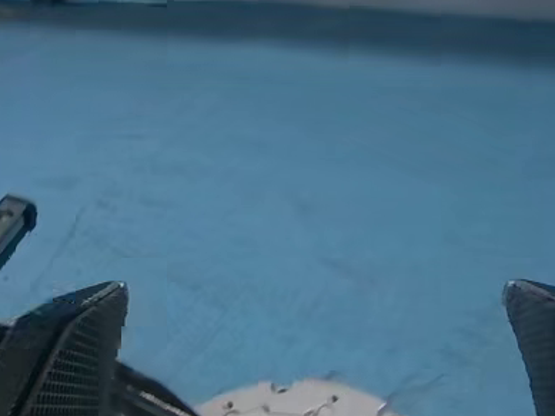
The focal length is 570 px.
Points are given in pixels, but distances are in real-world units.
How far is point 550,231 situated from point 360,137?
0.138 m

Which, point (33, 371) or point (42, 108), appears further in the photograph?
point (42, 108)

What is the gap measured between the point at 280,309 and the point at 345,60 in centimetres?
30.5

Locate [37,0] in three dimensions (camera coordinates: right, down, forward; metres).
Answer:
(-0.331, -0.287, 0.775)

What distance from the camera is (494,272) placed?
264 millimetres

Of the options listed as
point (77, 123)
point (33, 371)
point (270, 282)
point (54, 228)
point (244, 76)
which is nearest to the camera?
point (33, 371)

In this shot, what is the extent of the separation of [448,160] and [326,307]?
5.84 inches

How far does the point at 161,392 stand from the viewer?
163 mm

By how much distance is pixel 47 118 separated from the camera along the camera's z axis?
0.444 meters

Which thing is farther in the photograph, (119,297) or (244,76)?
(244,76)

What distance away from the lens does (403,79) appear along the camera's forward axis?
457 mm

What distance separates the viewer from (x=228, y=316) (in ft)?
0.822

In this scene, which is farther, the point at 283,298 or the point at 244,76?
the point at 244,76

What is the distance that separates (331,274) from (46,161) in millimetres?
226

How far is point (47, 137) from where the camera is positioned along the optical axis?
0.417m

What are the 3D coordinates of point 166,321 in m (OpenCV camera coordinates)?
(-0.050, 0.051, 0.250)

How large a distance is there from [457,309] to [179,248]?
14.0 centimetres

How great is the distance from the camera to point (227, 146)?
385 mm

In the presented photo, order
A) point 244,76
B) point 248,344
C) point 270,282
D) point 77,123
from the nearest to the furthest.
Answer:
point 248,344
point 270,282
point 77,123
point 244,76

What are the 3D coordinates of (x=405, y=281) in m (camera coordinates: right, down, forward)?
(0.060, 0.035, 0.263)

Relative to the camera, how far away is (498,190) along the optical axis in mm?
321

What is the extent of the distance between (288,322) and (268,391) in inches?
2.93

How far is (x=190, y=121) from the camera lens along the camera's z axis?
421 mm
